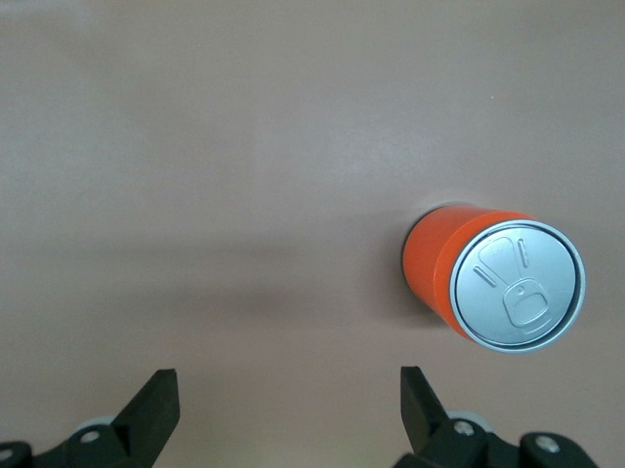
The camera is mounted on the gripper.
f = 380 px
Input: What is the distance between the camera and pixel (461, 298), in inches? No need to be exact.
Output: Maybe 18 in.
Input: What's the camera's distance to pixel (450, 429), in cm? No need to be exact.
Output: Approximately 10 cm.
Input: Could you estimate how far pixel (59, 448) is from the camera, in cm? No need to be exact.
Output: Roughly 10 cm.
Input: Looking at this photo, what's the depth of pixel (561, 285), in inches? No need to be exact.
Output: 18 in from the camera.
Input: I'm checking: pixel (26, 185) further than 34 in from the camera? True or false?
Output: false
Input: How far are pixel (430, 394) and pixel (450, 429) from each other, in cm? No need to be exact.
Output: They're about 2 cm apart.
